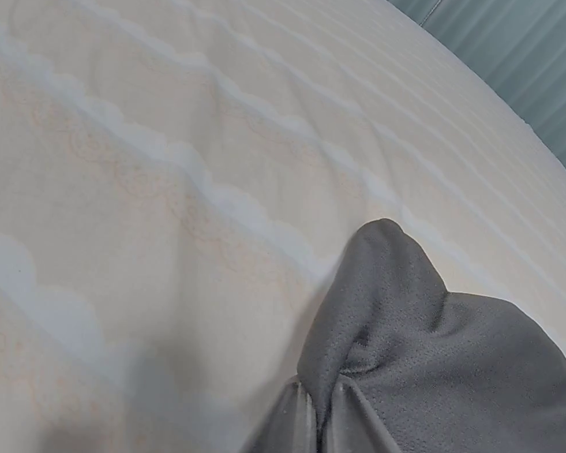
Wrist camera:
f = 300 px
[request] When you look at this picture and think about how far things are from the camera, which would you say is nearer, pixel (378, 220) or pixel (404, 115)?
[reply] pixel (378, 220)
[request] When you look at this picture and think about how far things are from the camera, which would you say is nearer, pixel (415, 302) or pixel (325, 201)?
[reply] pixel (415, 302)
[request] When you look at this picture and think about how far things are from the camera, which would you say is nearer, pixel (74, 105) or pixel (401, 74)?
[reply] pixel (74, 105)
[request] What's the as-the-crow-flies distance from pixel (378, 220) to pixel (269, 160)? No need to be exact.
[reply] roughly 66 millimeters
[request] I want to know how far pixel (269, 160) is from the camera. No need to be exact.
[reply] roughly 153 millimeters
